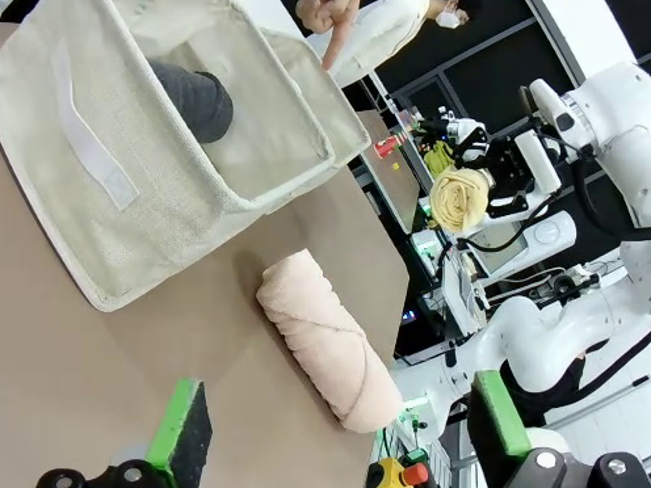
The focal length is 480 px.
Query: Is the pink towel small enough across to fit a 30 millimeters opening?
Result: No
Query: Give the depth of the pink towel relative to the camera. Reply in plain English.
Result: I'd say 482 millimeters.
